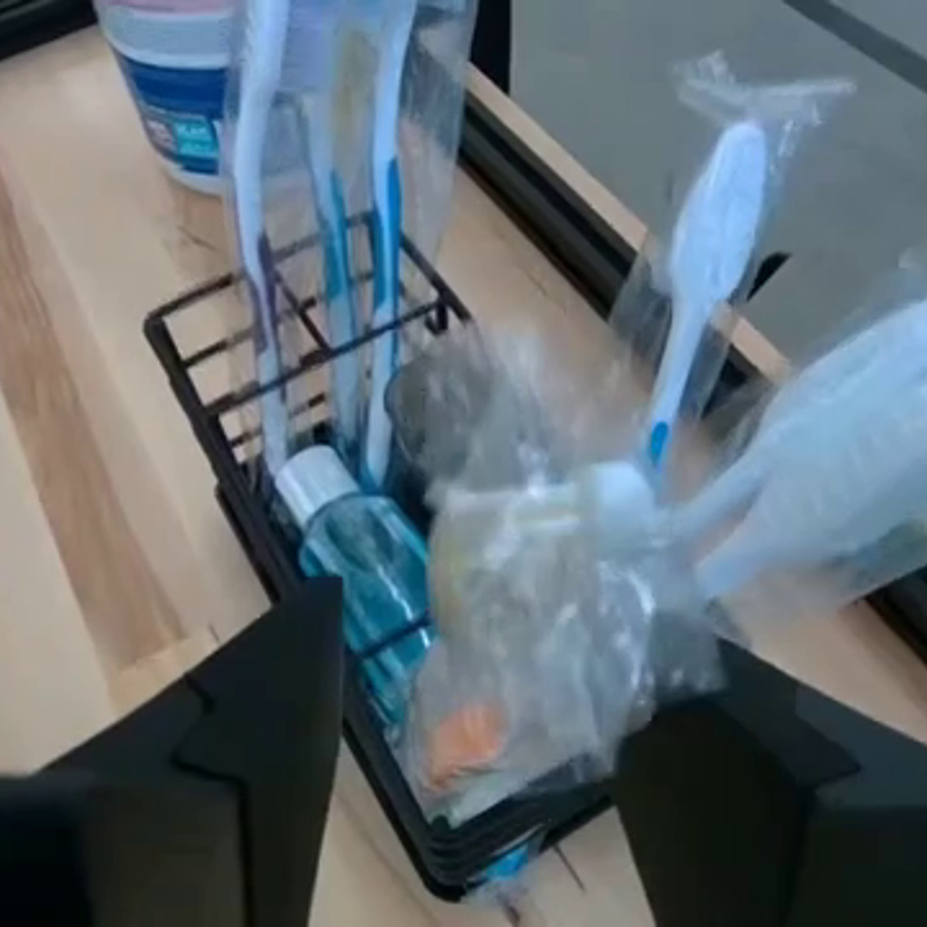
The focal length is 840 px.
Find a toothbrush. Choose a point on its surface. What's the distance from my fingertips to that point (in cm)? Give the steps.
Where the fingertips would meet: pixel (465, 608), depth ≈ 10.9 cm
Toothbrush: pixel (719, 220), depth ≈ 14.3 cm
Ahead = object depth - fingertip depth = 14.3 - 10.9 = 3.4 cm
Right of the fingertips ≈ 4.7 cm
Down from the fingertips ≈ -6.1 cm
Straight-line distance = √(ahead² + right² + down²) = √(3.4² + 4.7² + (-6.1)²) = 8.4 cm
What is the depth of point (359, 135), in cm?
19.3
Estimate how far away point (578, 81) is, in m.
1.759
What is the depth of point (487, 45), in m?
0.435
